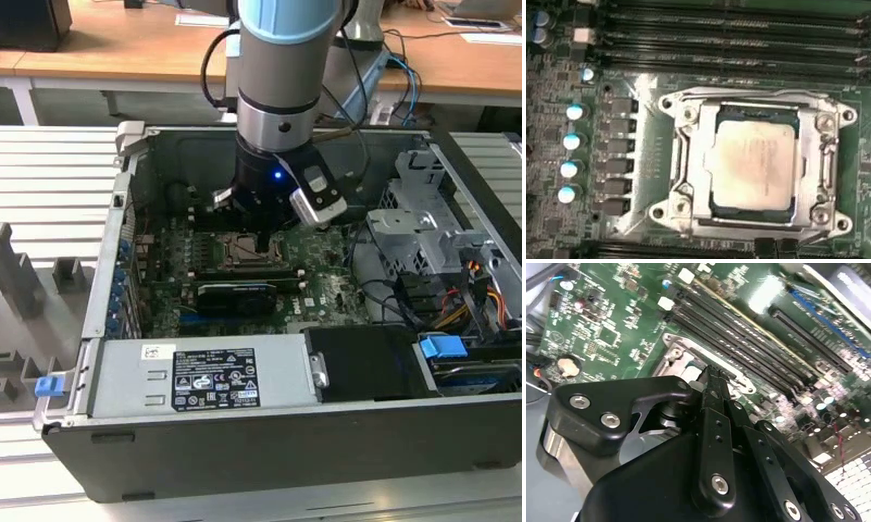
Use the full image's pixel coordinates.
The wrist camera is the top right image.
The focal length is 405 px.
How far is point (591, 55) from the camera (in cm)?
19.8
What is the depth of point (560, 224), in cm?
20.3
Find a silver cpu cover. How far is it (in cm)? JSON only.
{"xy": [822, 159], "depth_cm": 20.2}
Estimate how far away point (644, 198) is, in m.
0.205
